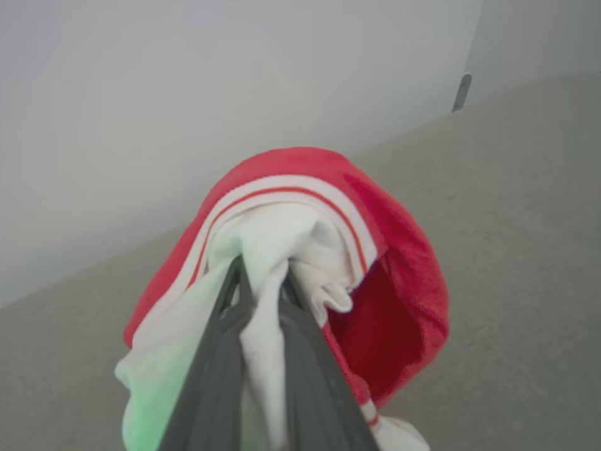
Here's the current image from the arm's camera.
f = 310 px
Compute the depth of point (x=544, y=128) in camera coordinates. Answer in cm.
43.2 centimeters
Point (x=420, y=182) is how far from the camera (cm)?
37.6 centimeters
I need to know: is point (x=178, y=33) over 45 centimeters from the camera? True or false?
false
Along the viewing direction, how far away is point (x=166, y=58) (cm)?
35.0 centimeters
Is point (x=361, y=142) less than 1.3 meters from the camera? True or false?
true
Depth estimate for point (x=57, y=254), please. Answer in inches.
17.4 inches
